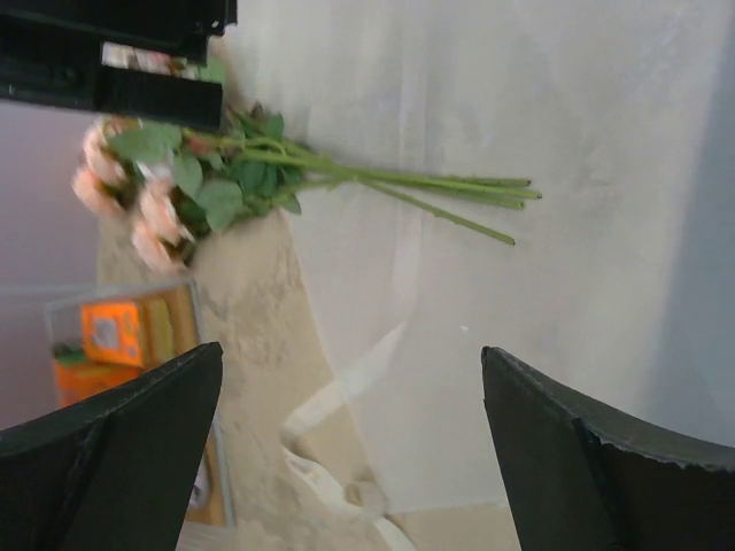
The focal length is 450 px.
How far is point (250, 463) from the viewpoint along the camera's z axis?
1.657 feet

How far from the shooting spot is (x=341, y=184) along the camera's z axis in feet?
1.372

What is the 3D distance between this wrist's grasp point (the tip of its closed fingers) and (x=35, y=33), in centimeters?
18.2

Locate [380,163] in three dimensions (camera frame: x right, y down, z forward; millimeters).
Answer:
(5, -102, 396)

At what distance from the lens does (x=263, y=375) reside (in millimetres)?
486

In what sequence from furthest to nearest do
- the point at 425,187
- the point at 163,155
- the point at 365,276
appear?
the point at 163,155 > the point at 365,276 > the point at 425,187

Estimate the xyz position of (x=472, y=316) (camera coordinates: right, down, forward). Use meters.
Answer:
(0.078, 0.030, 0.360)

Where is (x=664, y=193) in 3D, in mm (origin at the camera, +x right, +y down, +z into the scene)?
(188, -56, 287)

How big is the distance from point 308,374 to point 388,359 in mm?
98

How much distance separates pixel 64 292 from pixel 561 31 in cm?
67.6

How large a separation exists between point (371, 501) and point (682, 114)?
397 mm

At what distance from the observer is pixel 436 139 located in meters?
0.367

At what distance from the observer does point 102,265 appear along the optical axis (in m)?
0.644

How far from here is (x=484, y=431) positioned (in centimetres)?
36.0

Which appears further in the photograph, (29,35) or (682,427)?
(682,427)

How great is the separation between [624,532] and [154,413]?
0.093 meters

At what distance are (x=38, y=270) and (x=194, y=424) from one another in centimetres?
62.3

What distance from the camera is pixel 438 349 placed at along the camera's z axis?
14.85 inches

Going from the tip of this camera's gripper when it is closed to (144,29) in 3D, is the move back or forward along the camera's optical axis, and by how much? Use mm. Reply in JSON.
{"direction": "forward", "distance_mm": 34}

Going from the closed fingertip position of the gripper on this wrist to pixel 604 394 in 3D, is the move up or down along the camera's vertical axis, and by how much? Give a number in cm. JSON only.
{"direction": "down", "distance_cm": 5.7}

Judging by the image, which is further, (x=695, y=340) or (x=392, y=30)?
(x=392, y=30)

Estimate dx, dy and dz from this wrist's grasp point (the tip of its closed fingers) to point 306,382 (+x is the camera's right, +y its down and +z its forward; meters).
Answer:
(-0.062, 0.081, 0.307)

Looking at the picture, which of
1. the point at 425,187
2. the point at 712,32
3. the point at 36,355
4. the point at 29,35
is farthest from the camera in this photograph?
the point at 36,355

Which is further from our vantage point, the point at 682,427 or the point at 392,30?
the point at 392,30

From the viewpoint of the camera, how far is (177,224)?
474mm

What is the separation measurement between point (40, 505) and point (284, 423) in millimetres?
428

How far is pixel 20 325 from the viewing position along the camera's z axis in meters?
0.575
